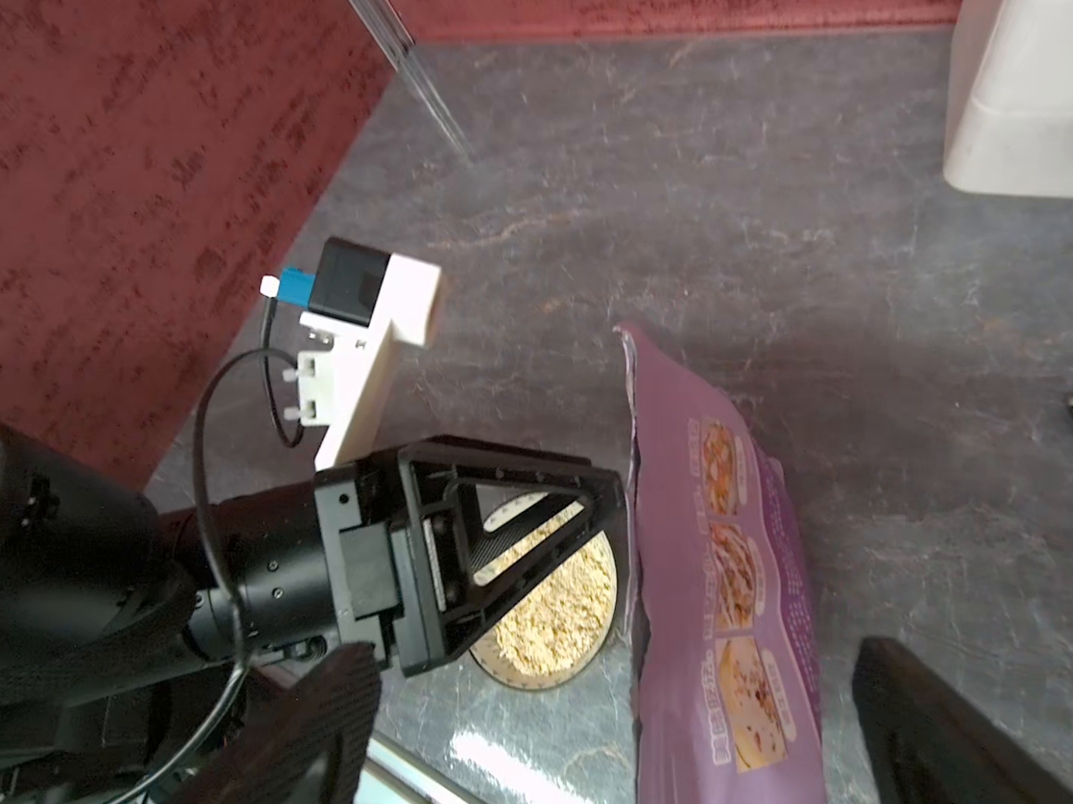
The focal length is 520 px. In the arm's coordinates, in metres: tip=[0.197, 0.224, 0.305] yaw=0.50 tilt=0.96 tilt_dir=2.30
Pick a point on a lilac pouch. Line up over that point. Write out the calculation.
Lilac pouch: pixel (727, 680)
Where the gripper would land: (691, 666)
Gap right in the image ≈ 0.007 m
Gap up in the image ≈ -0.005 m
Image right, in the arm's axes = (cos(yaw), sin(yaw)) = (cos(0.50), sin(0.50)) = (0.878, 0.479)
Image up, in the arm's axes = (-sin(yaw), cos(yaw)) = (-0.479, 0.878)
Move = gap right × image right + gap up × image up = 0.007 × (0.878, 0.479) + (-0.005) × (-0.479, 0.878) = (0.009, -0.001) m
Goal = tip + move = (0.197, 0.224) + (0.009, -0.001) = (0.206, 0.223) m
Length of the move = √(0.009² + (-0.001)²) = 0.009 m
Lined up already (within 0.02 m)? 0.009 < 0.02, so yes
